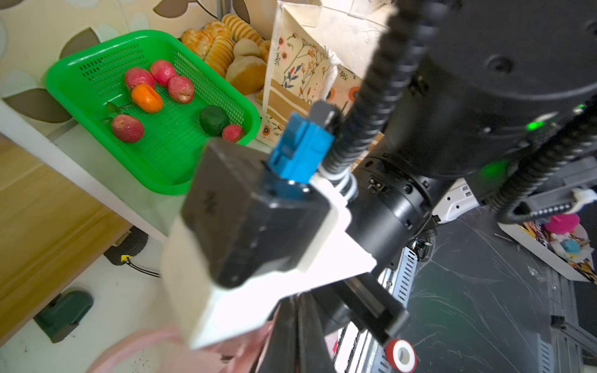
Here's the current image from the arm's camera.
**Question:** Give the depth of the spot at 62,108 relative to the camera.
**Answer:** The depth is 17.8in.

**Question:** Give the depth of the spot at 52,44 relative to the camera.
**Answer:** The depth is 15.7in.

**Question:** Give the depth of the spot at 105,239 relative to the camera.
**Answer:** The depth is 10.2in.

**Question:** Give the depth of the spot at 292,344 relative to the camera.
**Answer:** The depth is 2.6in.

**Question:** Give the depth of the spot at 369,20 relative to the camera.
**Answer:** The depth is 15.9in.

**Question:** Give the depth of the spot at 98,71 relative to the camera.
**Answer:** The depth is 18.1in.

